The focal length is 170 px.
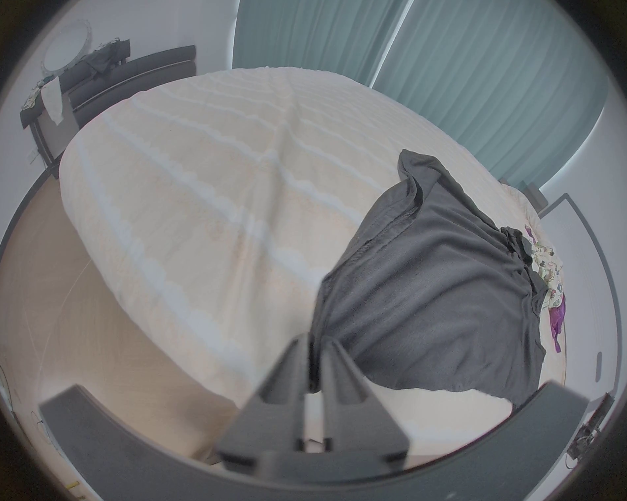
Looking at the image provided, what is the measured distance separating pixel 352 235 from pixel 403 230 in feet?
0.20

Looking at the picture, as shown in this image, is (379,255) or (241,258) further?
(379,255)

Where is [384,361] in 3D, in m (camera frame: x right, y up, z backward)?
(0.050, -0.079, -0.103)

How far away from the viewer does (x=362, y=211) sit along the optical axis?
0.17 metres

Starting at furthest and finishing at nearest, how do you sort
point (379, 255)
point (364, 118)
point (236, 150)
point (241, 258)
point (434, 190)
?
1. point (364, 118)
2. point (434, 190)
3. point (236, 150)
4. point (379, 255)
5. point (241, 258)

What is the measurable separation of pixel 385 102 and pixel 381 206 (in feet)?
2.79

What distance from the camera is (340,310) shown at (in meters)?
0.11

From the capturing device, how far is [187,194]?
4.92 inches

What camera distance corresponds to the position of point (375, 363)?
0.10 m

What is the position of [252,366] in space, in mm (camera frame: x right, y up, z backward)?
(-36, -68, -86)

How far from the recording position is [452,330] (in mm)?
123

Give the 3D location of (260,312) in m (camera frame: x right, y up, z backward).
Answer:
(-0.033, -0.039, -0.101)

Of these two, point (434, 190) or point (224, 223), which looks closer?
point (224, 223)

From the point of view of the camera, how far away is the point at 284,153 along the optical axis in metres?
0.18

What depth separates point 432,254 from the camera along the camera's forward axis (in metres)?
0.16

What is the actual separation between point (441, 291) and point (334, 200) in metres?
0.14

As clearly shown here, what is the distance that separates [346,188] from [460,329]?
0.19 m

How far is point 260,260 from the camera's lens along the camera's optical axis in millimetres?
116

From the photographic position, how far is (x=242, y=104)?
0.23 m

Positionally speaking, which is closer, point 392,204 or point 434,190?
point 392,204

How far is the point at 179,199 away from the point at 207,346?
0.12 meters

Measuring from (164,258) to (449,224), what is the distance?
0.32 m

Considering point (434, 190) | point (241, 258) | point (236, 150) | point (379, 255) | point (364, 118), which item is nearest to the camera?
point (241, 258)
